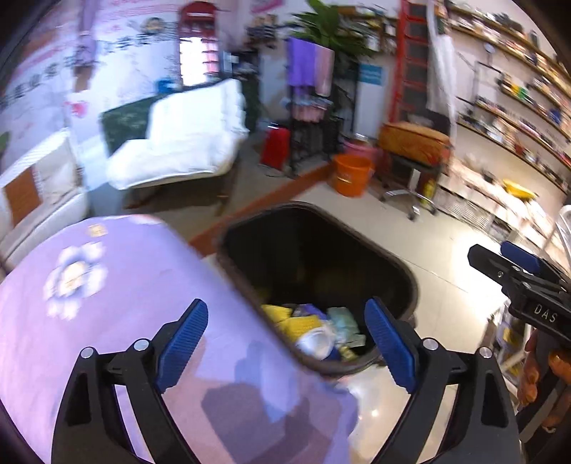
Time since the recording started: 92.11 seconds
<question>Is the spot at pixel <155, 156> farther from the camera than the point at <314, 328>?</question>
<answer>yep</answer>
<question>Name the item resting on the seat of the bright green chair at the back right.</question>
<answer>The chair's seat is orange-brown, not bright green.</answer>
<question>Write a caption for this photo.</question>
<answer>A gripper reaches toward a round container in a bright, cluttered room.</answer>
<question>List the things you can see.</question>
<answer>A table with a purplish cloth, a round container with crumpled items inside, a white-covered armchair, a bucket, a chair, a plant, a red ladder, wall shelves and black gripper fingers.</answer>
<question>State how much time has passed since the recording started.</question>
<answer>92.11 seconds have passed since the recording started.</answer>
